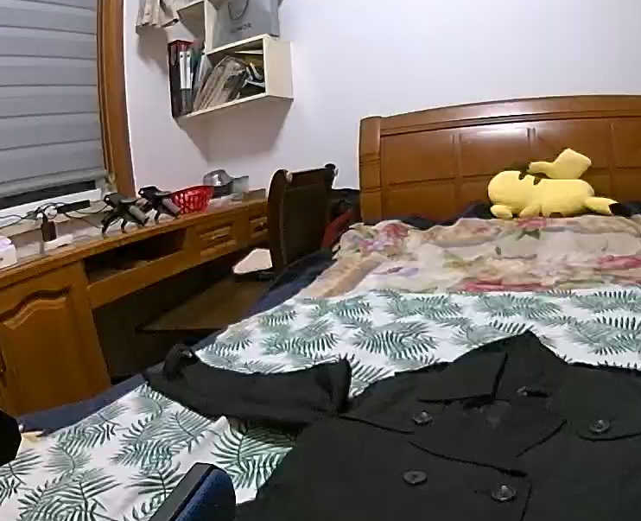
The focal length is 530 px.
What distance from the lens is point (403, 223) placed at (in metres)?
1.904

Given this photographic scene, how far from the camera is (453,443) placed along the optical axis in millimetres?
535

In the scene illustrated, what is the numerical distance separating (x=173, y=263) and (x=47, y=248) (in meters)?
0.450

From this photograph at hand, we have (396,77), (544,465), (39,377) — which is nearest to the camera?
(544,465)

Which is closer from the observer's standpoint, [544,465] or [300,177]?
[544,465]

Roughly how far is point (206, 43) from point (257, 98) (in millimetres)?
396

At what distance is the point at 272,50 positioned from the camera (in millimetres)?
2197

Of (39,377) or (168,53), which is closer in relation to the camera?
(39,377)

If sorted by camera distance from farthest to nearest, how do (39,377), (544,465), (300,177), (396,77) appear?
1. (396,77)
2. (300,177)
3. (39,377)
4. (544,465)

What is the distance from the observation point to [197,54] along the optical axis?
7.556 ft

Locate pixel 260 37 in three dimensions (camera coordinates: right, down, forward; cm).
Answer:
(-29.8, -94.3, 213.7)

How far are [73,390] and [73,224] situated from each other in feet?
2.207

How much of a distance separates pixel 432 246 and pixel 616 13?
125.1 centimetres

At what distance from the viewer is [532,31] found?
1.899m

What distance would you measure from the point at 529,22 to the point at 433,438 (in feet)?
6.278

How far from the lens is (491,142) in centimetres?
196.2

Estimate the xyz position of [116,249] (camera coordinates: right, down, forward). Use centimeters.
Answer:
(-67.2, -5.0, 165.0)

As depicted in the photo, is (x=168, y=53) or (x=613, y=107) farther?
(x=168, y=53)

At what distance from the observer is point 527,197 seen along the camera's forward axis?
1.737 m

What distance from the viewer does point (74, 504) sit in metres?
0.512

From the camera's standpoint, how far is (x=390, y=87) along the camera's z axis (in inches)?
85.68

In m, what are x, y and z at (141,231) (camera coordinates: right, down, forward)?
(-0.578, -0.099, 1.636)

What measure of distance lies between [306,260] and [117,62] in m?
1.204
